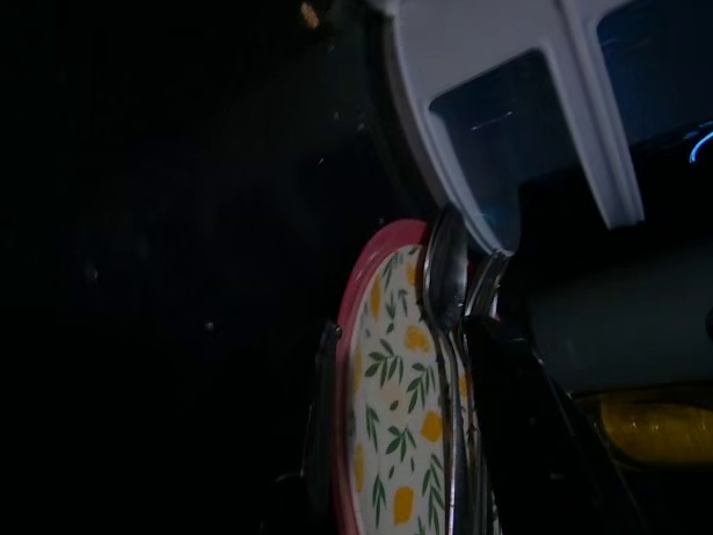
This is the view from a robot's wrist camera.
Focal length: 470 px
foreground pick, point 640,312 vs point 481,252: Point 481,252
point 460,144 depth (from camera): 33.3 cm
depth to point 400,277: 22.1 cm
